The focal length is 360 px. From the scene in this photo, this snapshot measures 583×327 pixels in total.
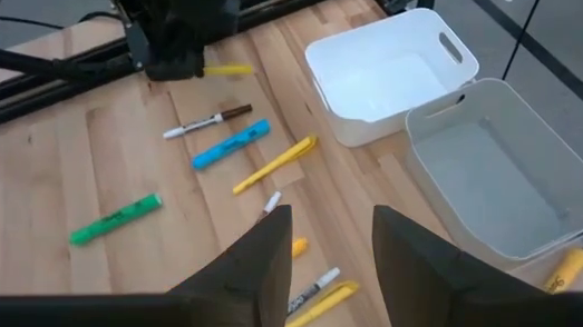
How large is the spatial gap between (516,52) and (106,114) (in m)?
1.711

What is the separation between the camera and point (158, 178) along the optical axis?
0.507m

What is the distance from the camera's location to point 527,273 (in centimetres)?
38.8

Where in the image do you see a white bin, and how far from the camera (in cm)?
[394, 72], 54.3 cm

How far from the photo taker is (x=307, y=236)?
44.3 cm

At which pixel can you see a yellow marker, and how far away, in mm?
[566,268], 371 mm

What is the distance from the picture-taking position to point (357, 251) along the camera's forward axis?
0.427 m

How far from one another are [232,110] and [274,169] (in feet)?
0.390

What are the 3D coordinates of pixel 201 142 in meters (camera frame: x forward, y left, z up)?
(0.528, 0.131, 0.030)

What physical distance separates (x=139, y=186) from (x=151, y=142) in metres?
0.071

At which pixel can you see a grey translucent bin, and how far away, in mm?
(499,180), 443 mm

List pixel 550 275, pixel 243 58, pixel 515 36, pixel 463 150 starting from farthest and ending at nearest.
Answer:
1. pixel 515 36
2. pixel 243 58
3. pixel 463 150
4. pixel 550 275

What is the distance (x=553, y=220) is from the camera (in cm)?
41.2

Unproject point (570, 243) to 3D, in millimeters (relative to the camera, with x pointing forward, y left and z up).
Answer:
(328, -261, -75)

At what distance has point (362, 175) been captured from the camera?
473 millimetres

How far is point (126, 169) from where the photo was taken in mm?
521

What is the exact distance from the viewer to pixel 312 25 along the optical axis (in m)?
0.619

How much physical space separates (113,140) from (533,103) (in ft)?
5.147

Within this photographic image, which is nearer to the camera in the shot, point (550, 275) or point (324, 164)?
point (550, 275)

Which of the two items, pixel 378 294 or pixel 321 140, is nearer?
pixel 378 294
